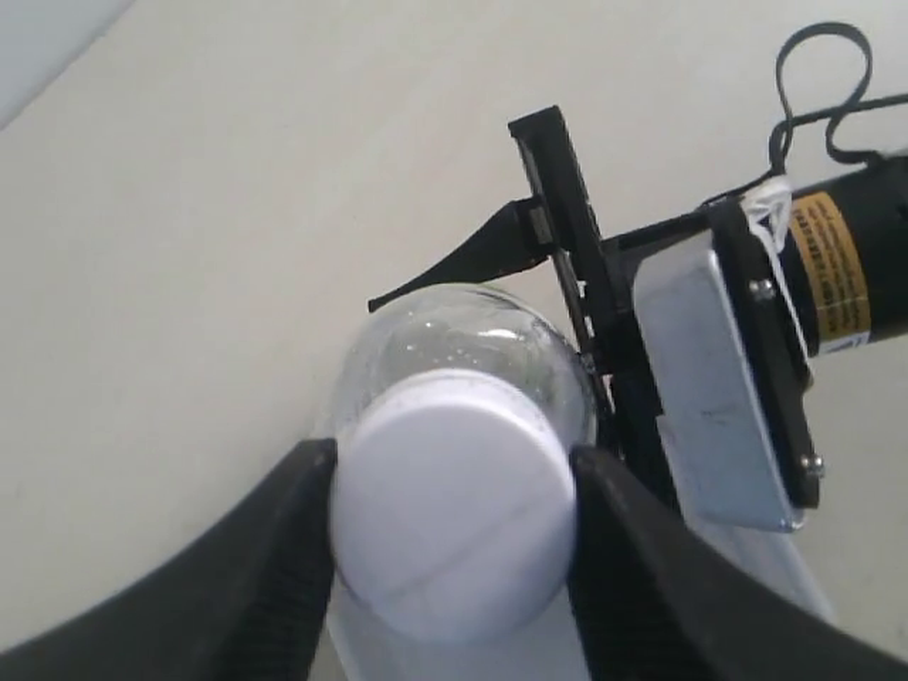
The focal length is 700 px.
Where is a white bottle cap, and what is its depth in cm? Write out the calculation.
Location: (456, 497)
Edges: (331, 505), (575, 505)
Size in pixels = 575 - 331 = 244 px
True size ≈ 3.6 cm
Depth = focal length · true size / size in pixels = 700 · 3.6 / 244 = 10.3 cm
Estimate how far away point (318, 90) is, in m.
0.39
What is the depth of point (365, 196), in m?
0.37
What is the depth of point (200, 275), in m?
0.36
